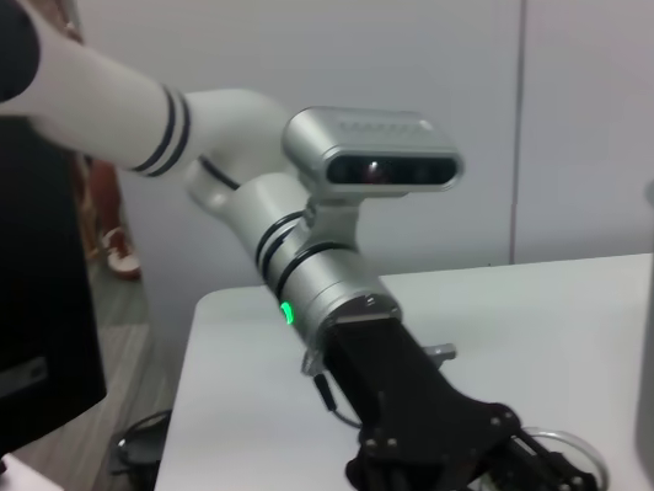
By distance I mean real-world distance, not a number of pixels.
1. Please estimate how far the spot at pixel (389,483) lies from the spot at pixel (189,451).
~252 mm
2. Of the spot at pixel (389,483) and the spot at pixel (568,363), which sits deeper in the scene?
the spot at pixel (568,363)
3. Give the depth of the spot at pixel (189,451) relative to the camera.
~551 mm
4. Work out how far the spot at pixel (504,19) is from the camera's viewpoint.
~679 mm
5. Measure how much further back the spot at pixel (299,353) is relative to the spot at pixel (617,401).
~93 mm
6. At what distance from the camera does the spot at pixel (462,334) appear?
~648 mm
